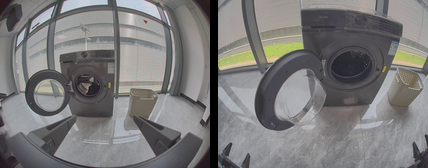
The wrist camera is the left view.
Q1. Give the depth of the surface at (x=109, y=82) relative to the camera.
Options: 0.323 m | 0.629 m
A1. 0.629 m

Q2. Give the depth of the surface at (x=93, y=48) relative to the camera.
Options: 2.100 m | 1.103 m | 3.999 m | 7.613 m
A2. 1.103 m

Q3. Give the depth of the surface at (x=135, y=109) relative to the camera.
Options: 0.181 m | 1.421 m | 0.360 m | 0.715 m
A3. 0.715 m

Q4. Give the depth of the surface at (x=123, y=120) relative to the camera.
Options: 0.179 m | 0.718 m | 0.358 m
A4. 0.718 m

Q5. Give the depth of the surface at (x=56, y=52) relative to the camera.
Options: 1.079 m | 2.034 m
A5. 1.079 m

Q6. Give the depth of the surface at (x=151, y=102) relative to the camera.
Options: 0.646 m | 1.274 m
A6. 0.646 m

